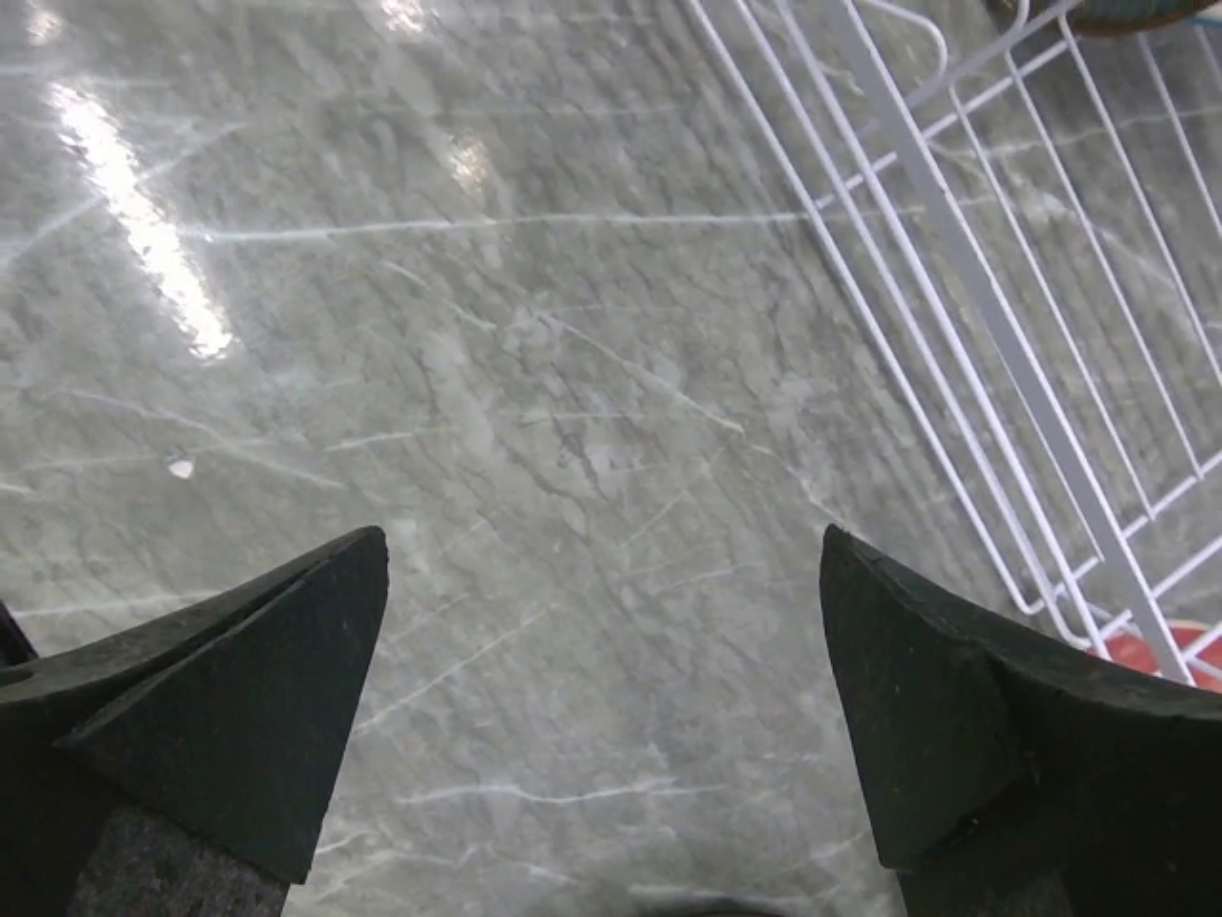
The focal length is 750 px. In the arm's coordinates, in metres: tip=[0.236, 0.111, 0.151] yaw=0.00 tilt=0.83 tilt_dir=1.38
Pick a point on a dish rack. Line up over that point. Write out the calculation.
Dish rack: at (1007, 199)
Where the gripper would land: (540, 479)
Gap right in the picture ≈ 0.201 m
Gap up in the picture ≈ 0.117 m
Picture right, in the arm's axes = (cos(yaw), sin(yaw)) = (cos(0.00), sin(0.00)) = (1.000, 0.000)
Picture up, in the arm's axes = (-sin(yaw), cos(yaw)) = (0.000, 1.000)
Move = gap right × picture right + gap up × picture up = 0.201 × (1.000, 0.000) + 0.117 × (0.000, 1.000) = (0.201, 0.117) m
Goal = tip + move = (0.236, 0.111) + (0.201, 0.117) = (0.437, 0.228) m
Length of the move = √(0.201² + 0.117²) = 0.233 m
Lined up already (within 0.02 m)? 0.233 ≥ 0.02, so no
